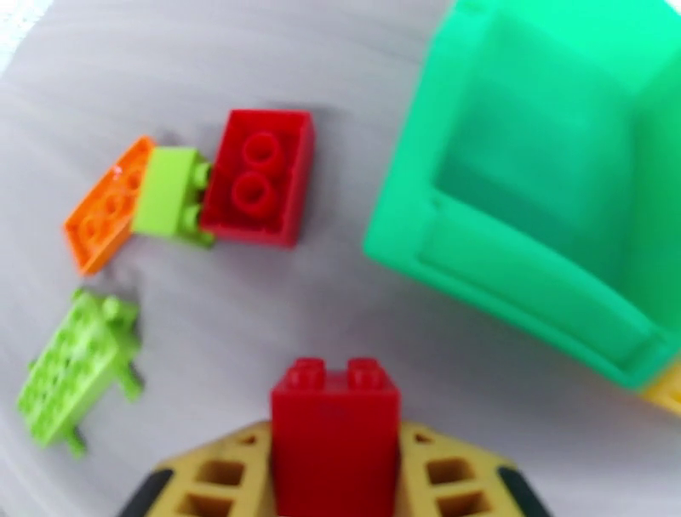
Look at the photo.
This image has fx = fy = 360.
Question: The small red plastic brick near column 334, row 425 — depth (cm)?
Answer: 7.4

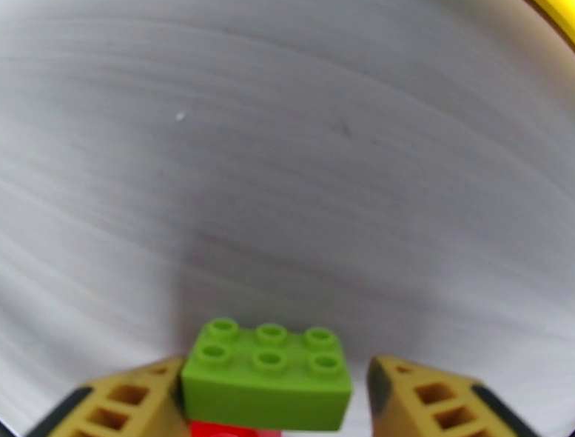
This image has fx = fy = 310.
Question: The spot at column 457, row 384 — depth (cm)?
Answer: 6.3

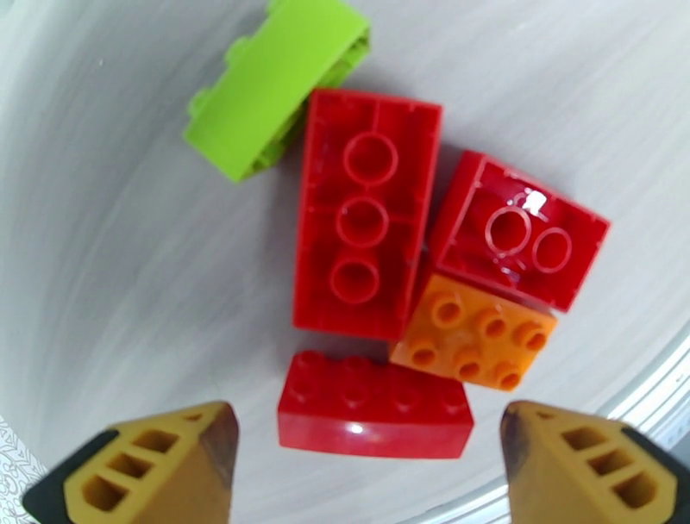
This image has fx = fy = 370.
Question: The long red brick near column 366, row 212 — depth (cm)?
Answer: 9.3

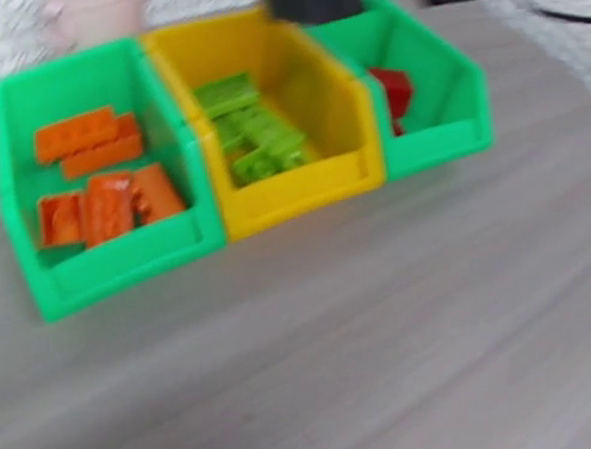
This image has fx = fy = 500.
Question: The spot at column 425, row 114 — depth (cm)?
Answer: 44.3

